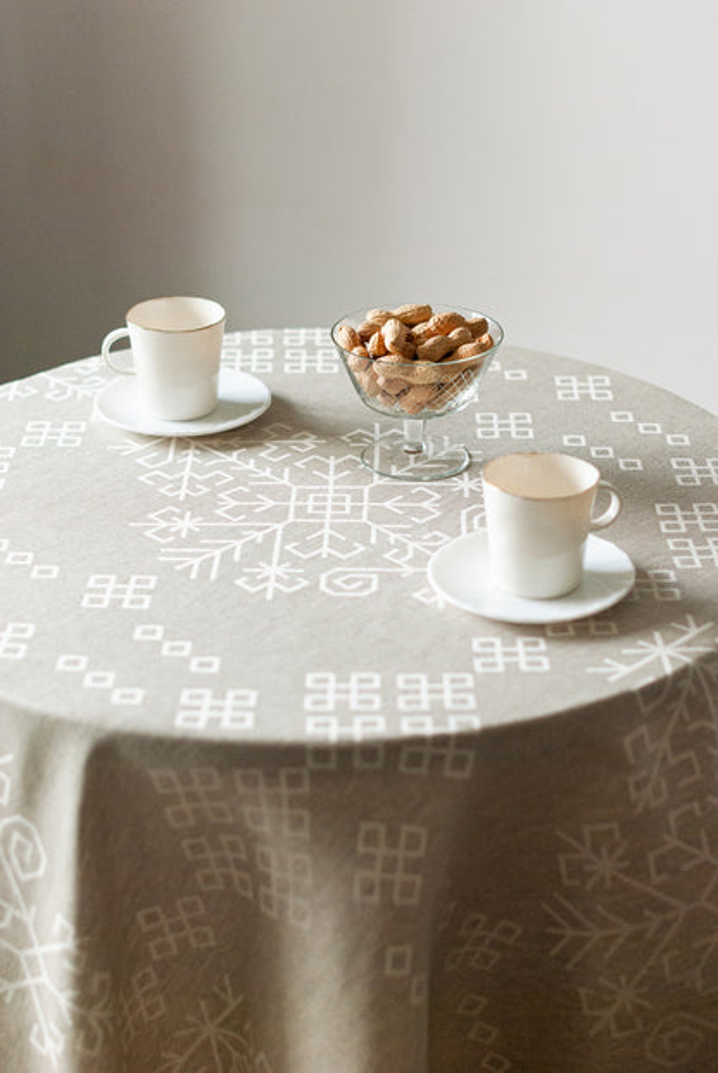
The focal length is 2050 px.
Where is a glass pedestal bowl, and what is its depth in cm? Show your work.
Location: (415, 396)
Edge pixels: (416, 479), (432, 306)
Span in pixels = sqrt((432 - 416)^2 + (479 - 306)^2) = 174 px
Actual span: about 13.1 cm
Distance from the camera = focal length * actual span / span in pixels = 2050 * 13.1 / 174 = 154.3 cm
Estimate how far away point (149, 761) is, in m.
1.282
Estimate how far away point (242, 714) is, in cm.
129.1
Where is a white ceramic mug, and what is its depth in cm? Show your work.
Location: (541, 520)
Edge pixels: (527, 596), (554, 453)
Span in pixels = sqrt((554 - 527)^2 + (596 - 453)^2) = 146 px
Actual span: about 9.9 cm
Distance from the camera = focal length * actual span / span in pixels = 2050 * 9.9 / 146 = 139.0 cm
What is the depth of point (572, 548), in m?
1.391
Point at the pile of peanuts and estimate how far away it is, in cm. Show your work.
Location: (415, 355)
Edge pixels: (347, 356), (491, 348)
Span in pixels = sqrt((491 - 347)^2 + (356 - 348)^2) = 144 px
Actual span: about 10.8 cm
Distance from the camera = focal length * actual span / span in pixels = 2050 * 10.8 / 144 = 153.8 cm
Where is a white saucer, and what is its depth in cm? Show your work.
Location: (504, 607)
Edge pixels: (430, 579), (632, 586)
Span in pixels = sqrt((632 - 430)^2 + (586 - 579)^2) = 202 px
Actual span: about 14.0 cm
Distance from the camera = focal length * actual span / span in pixels = 2050 * 14.0 / 202 = 142.1 cm
